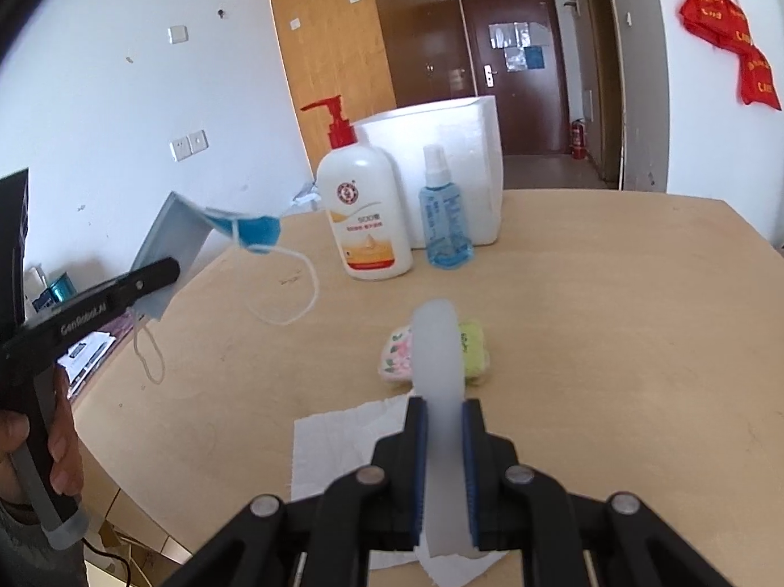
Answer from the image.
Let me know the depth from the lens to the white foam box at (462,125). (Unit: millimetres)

307

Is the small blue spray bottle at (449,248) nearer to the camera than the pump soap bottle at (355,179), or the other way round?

pump soap bottle

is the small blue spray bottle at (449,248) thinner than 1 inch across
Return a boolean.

false

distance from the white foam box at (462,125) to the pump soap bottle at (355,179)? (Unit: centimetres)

11.8

